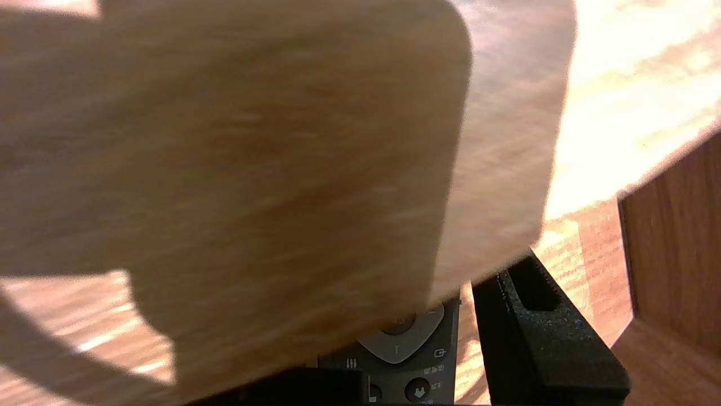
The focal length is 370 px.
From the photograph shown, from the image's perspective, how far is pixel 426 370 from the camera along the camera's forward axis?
0.292 ft

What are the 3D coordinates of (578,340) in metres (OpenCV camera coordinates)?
(0.033, 0.021, 0.055)

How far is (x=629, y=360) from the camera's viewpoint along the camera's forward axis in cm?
18.6

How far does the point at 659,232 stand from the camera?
16.6 cm

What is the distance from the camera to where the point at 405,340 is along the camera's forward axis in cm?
8.8

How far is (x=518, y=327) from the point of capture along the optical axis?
58 mm

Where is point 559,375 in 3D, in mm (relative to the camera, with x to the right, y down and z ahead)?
(27, 24, 50)

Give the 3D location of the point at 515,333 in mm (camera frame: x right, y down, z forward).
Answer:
(25, 21, 58)

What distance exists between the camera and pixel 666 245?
0.538ft

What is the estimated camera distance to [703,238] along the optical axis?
148mm

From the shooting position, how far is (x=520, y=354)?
0.056 metres

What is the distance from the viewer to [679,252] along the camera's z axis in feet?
0.522
